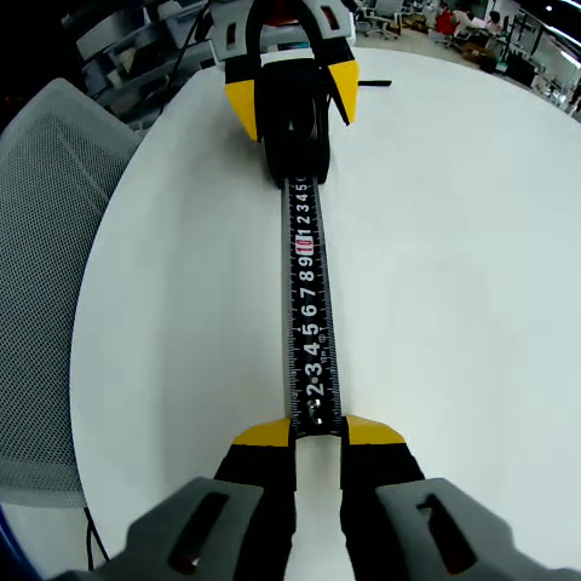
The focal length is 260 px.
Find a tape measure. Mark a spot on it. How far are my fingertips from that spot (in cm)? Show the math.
Where the fingertips would meet: pixel (329, 416), depth: about 12.5 cm
Tape measure: pixel (312, 372), depth: about 11.8 cm
Ahead = object depth - fingertip depth = 11.8 - 12.5 = -0.7 cm
Right of the fingertips: about -0.8 cm
Down from the fingertips: about -2.8 cm
Total distance = sqrt(ahead^2 + right^2 + down^2) = sqrt((-0.7)^2 + (-0.8)^2 + (-2.8)^2) = 3.0 cm
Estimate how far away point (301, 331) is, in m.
0.126
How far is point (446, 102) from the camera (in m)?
0.235
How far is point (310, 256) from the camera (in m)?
0.140
